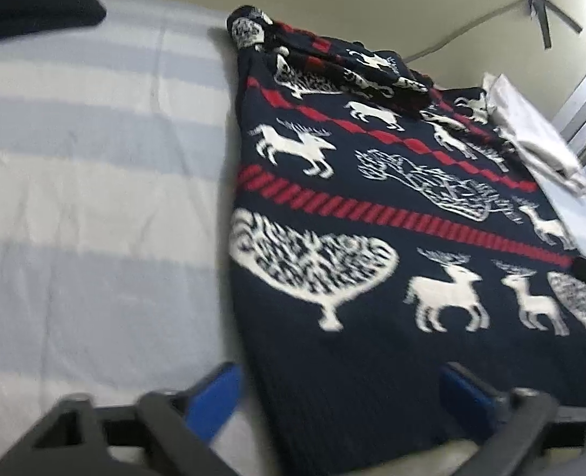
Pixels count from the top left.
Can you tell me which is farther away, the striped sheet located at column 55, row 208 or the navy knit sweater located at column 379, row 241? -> the navy knit sweater
